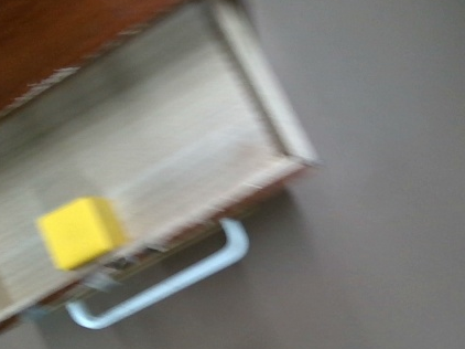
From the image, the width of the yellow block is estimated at 61 mm.
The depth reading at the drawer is 391 mm.
